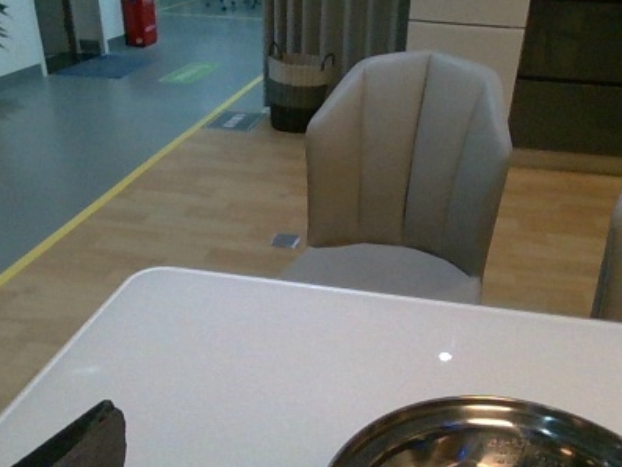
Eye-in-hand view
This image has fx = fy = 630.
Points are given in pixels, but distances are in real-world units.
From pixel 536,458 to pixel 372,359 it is 313 millimeters.
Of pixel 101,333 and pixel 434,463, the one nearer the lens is pixel 434,463.
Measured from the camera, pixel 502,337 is 743 millimeters away.
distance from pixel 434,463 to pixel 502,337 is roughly 378 millimeters
